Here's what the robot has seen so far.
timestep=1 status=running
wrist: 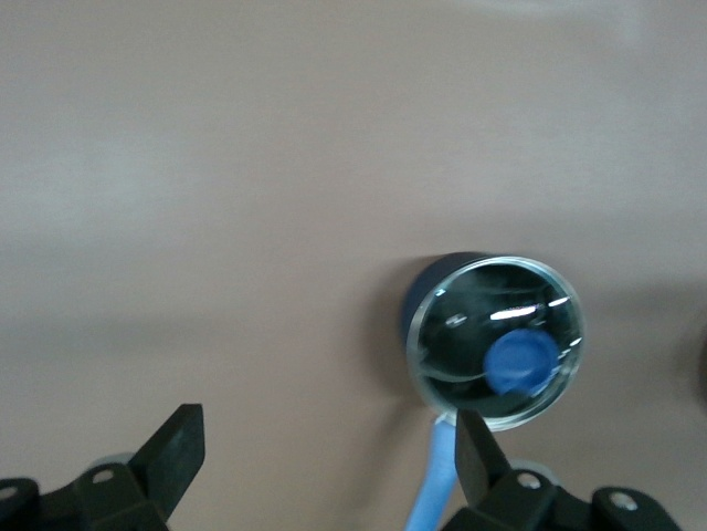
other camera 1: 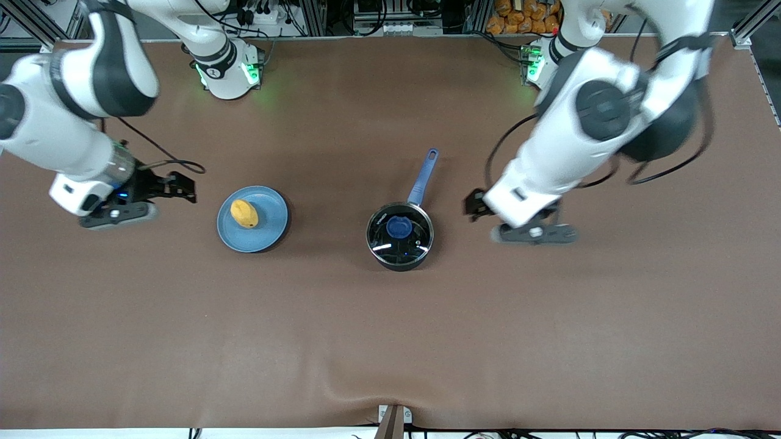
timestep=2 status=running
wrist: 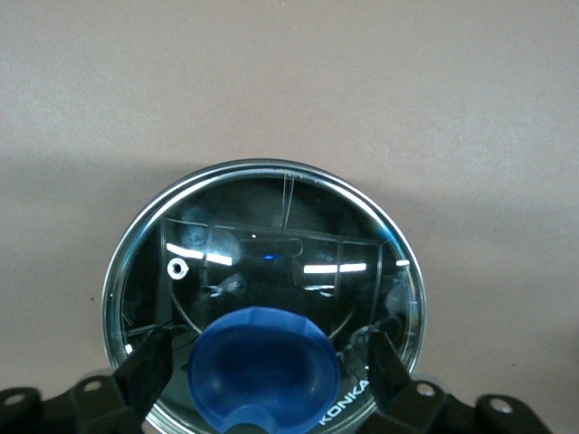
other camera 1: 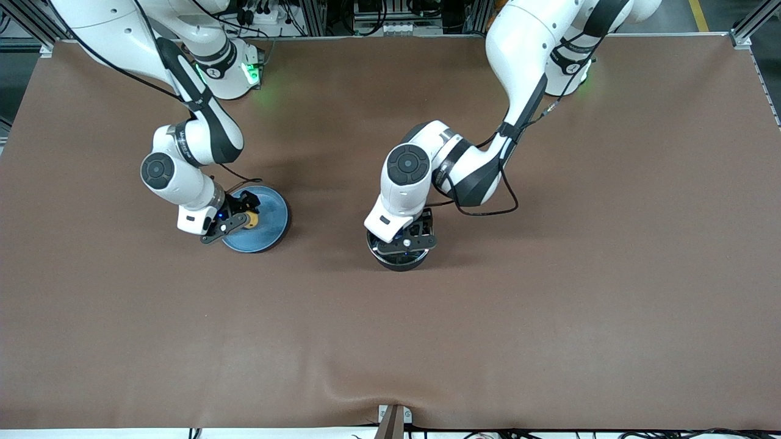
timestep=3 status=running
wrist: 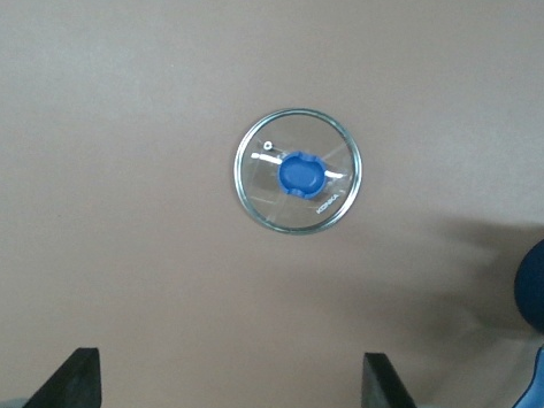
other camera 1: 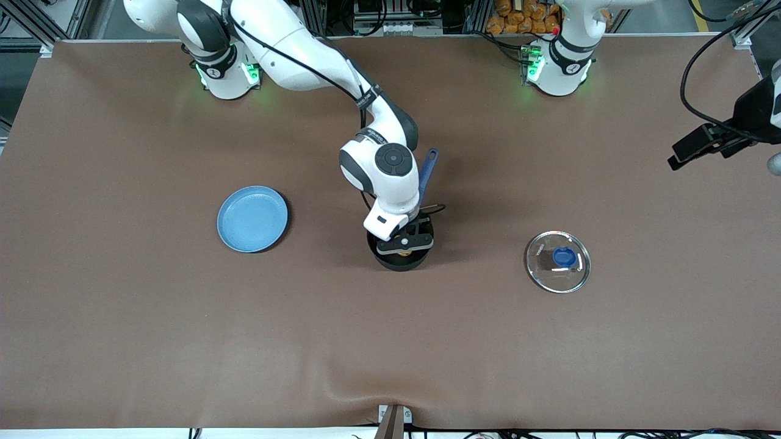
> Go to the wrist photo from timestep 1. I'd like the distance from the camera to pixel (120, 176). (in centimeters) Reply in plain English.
Pixel (120, 176) sits 43.3 centimeters from the camera.
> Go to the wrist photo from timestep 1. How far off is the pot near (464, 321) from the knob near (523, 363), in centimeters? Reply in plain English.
As the crow flies, the knob near (523, 363) to the pot near (464, 321) is 8.6 centimeters.
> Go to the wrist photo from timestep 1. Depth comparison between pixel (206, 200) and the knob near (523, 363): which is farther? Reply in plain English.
Given pixel (206, 200) and the knob near (523, 363), the farther one from the lens is pixel (206, 200).
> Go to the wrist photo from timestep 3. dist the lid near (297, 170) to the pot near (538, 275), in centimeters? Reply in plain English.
As the crow flies, the lid near (297, 170) to the pot near (538, 275) is 35.4 centimeters.
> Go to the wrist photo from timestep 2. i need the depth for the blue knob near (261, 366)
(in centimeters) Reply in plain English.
Along the camera's viewing axis, the blue knob near (261, 366) is 14.0 centimeters out.
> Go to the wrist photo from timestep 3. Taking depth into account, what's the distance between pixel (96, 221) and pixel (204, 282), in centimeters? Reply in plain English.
Between pixel (96, 221) and pixel (204, 282), the distance is 17.4 centimeters.
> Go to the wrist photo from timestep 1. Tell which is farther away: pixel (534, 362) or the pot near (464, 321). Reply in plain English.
Out of pixel (534, 362) and the pot near (464, 321), the one further from the camera is the pot near (464, 321).
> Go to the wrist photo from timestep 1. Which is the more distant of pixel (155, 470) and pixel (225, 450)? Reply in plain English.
Ranking pixel (155, 470) and pixel (225, 450) by depth, the farther comes out as pixel (225, 450).
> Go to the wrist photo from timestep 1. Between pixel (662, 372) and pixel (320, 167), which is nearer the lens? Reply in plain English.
Of pixel (320, 167) and pixel (662, 372), the one in front from the camera's view is pixel (320, 167).
